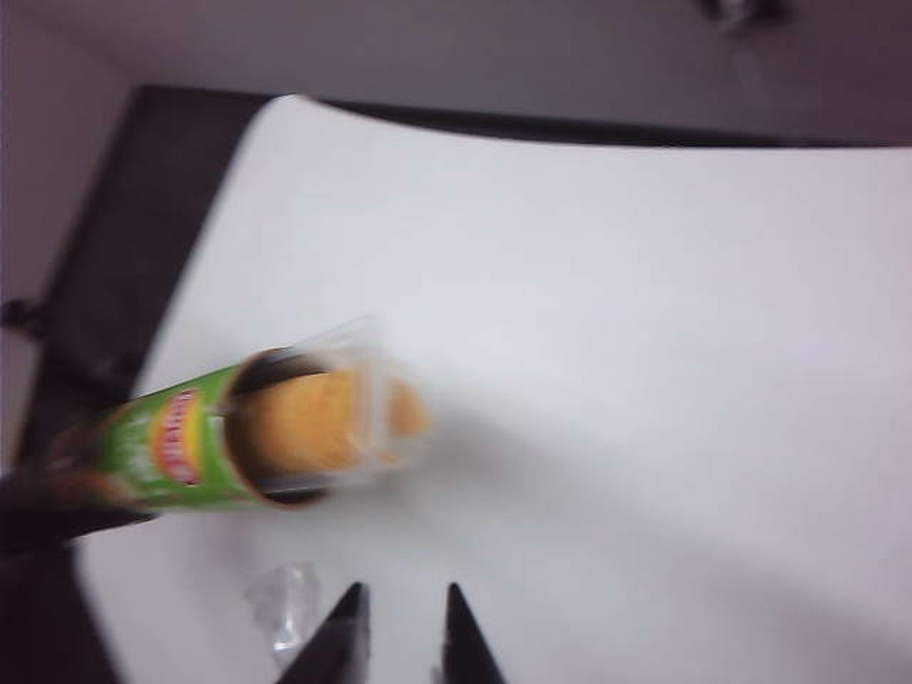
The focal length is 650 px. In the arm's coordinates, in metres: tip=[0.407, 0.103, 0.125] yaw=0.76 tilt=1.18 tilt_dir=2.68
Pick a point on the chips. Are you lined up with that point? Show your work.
Chips: pixel (315, 419)
Spot straight below the gripper: (776, 657)
Offset right in the picture: about -0.120 m
Offset up in the picture: about 0.077 m
Picture right, in the arm's axes = (cos(yaw), sin(yaw)) = (cos(0.76), sin(0.76)) = (0.725, 0.689)
Picture up, in the arm's axes = (-sin(yaw), cos(yaw)) = (-0.689, 0.725)
Move = offset right * picture right + offset up * picture up = -0.120 * (0.725, 0.689) + 0.077 * (-0.689, 0.725) = (-0.140, -0.027) m
Target = tip + move = (0.407, 0.103) + (-0.140, -0.027) = (0.267, 0.076) m
Length of the move = sqrt((-0.140)^2 + (-0.027)^2) = 0.143 m
Lined up (within 0.02 m)? 0.143 >= 0.02, so no
